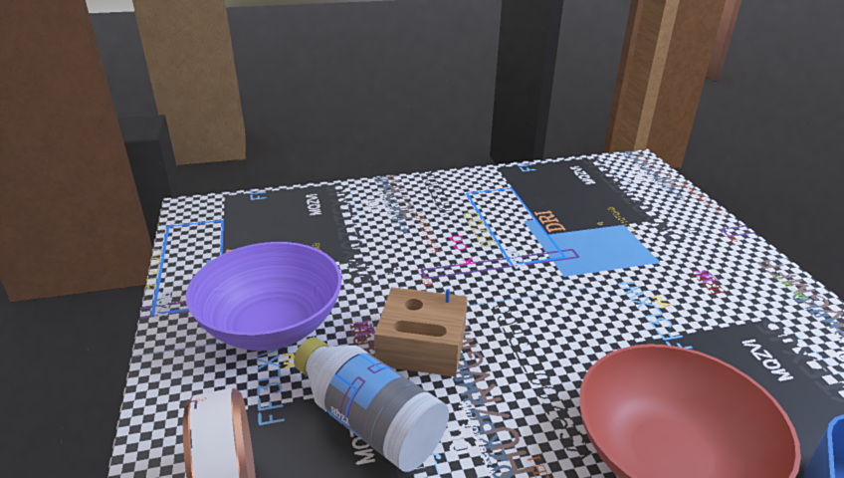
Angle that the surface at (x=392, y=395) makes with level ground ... 10°
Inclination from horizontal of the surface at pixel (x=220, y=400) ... 14°
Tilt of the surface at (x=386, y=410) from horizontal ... 33°
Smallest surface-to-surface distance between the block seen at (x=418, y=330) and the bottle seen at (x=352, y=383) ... 2.1cm
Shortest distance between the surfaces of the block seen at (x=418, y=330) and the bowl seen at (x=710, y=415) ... 10.3cm
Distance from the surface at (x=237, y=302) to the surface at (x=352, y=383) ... 19.8cm
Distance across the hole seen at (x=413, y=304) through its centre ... 1.7cm
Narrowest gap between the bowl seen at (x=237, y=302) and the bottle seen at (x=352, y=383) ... 1.4cm
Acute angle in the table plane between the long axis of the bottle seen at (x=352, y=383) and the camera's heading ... 49°
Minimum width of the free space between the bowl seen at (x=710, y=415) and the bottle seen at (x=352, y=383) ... 9.6cm
